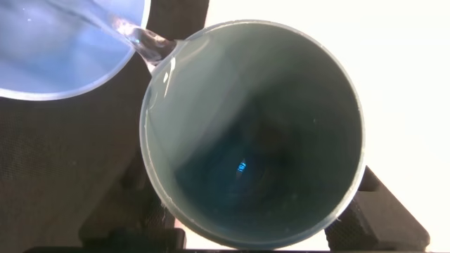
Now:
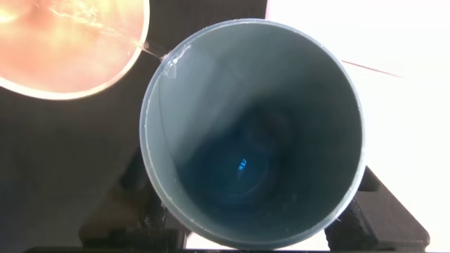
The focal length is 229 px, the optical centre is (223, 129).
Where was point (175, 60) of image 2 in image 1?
moved
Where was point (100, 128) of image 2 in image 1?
out of view
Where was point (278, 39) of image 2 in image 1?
on the gripper
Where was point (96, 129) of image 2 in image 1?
out of view
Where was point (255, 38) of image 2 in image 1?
moved
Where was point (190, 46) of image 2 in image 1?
moved
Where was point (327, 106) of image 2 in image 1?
on the gripper
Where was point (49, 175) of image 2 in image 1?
out of view
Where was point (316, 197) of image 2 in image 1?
on the gripper
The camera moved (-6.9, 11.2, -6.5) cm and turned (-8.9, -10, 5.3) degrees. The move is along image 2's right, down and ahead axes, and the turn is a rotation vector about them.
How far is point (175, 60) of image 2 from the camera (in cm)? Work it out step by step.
Same point in image 1: it moved, so can't triangulate
Estimated depth ≈ 7.5 cm
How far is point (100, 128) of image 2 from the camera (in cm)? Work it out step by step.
Same point in image 1: out of view, so can't triangulate
Estimated depth ≈ 24.3 cm
